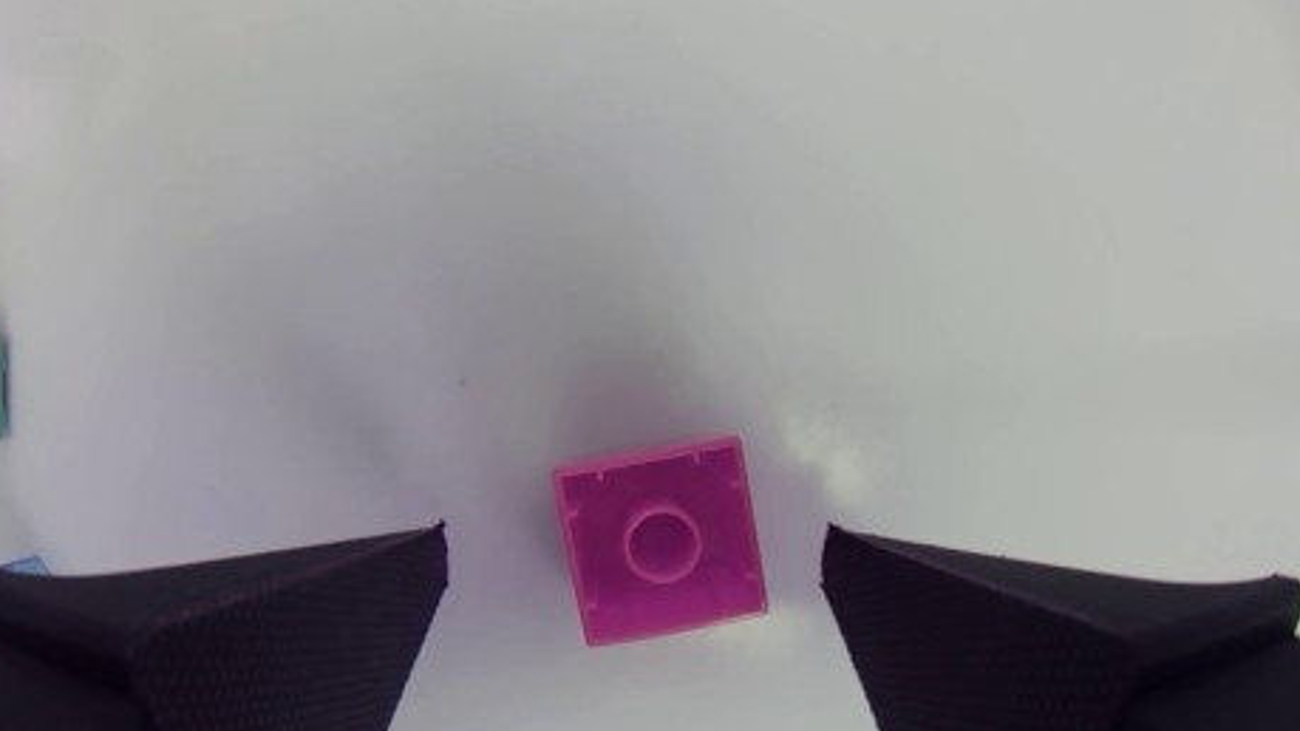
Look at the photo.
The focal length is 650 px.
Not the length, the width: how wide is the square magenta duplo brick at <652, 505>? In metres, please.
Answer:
0.031 metres
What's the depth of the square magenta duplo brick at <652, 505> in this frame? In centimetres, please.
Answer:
10.5 centimetres
